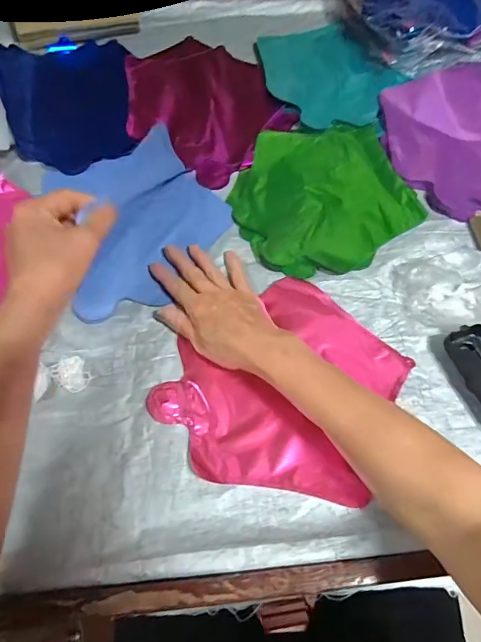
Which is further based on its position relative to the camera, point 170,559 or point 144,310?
point 144,310

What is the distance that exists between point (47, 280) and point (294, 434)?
262 mm

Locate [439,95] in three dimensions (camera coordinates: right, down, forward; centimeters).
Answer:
(29.5, -33.4, 60.0)

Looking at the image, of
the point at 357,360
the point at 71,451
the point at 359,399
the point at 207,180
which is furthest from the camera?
the point at 207,180

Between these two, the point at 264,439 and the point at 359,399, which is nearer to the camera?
the point at 359,399

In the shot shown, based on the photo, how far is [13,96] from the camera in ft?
1.795

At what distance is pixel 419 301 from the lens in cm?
46.6

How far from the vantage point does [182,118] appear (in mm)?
573

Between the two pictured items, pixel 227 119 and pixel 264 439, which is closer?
pixel 264 439

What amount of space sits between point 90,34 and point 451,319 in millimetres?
693

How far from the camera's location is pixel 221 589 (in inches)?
13.04

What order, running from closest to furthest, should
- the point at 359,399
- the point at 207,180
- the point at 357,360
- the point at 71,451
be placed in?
the point at 359,399 → the point at 71,451 → the point at 357,360 → the point at 207,180

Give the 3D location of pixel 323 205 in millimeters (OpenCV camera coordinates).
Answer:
(106, -148, 519)

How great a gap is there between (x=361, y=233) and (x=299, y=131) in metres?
0.196

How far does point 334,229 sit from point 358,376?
185 mm

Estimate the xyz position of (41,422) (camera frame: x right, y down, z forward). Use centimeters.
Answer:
(-19.1, 9.8, 38.8)

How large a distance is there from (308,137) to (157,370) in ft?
1.301

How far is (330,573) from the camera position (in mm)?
344

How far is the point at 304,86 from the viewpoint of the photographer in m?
0.611

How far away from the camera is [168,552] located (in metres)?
0.338

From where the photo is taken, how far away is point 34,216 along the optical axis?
340 mm

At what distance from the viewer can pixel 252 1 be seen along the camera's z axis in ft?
2.266
